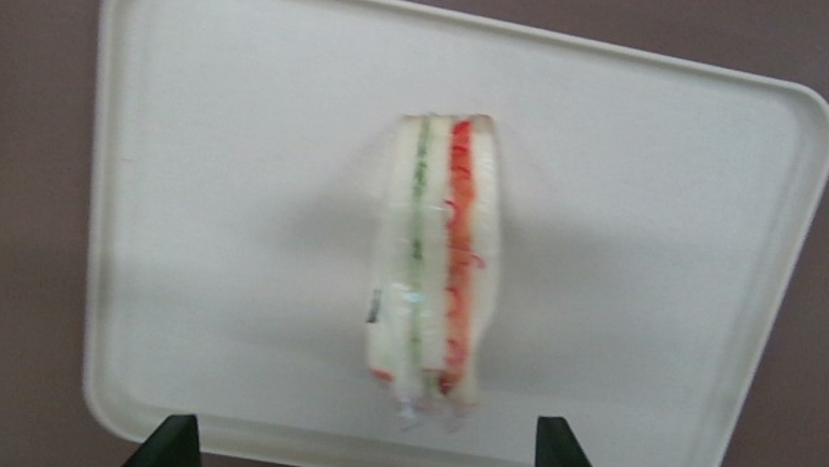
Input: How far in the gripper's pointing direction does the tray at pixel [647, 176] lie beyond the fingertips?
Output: 16 cm
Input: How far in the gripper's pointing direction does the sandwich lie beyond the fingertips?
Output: 9 cm
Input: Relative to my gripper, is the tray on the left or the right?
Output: Right
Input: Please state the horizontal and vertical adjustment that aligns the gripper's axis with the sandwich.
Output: Right 2 cm; up 3 cm
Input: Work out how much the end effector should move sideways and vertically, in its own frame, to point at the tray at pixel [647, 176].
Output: Right 14 cm; up 6 cm
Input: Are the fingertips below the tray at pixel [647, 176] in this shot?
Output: Yes
